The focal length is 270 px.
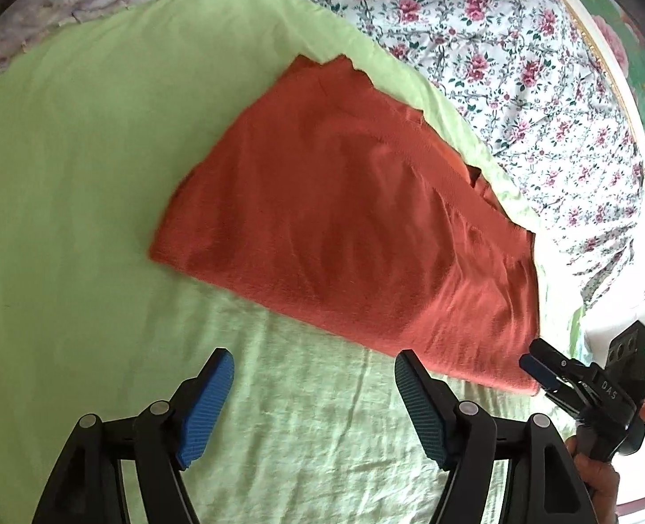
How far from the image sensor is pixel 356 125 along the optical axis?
0.222m

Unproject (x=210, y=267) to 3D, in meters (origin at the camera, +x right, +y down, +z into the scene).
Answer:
(-0.061, 0.002, 0.142)

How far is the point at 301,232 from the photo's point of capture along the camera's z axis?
0.586ft

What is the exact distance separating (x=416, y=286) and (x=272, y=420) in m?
0.138

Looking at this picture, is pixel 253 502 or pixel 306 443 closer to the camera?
pixel 253 502

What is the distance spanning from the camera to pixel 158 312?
123 millimetres

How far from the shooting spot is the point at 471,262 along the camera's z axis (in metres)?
0.299

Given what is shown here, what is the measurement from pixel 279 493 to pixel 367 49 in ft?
1.603

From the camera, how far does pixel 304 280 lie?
0.552ft

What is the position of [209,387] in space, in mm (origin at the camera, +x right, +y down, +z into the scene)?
(-38, 42, 79)

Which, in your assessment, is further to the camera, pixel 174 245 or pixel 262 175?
pixel 262 175

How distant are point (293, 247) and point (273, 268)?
2.1cm

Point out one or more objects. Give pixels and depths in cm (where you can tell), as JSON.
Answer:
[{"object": "rust-orange knitted garment", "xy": [346, 223], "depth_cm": 19.4}, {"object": "light green sheet", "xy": [75, 159]}, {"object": "floral bedspread", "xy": [520, 70]}]

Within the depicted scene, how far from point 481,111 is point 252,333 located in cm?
48.7

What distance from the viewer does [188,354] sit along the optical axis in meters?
0.125

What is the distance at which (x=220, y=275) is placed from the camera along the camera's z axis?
0.472ft

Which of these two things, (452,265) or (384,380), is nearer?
(384,380)

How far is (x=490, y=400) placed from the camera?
24.9 cm
